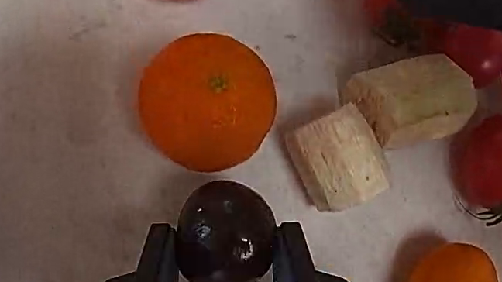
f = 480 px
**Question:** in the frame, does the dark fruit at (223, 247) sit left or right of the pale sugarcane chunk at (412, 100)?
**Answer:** left

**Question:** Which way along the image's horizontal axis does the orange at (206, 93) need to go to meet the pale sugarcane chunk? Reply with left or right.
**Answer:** right

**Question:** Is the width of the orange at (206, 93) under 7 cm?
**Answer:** Yes

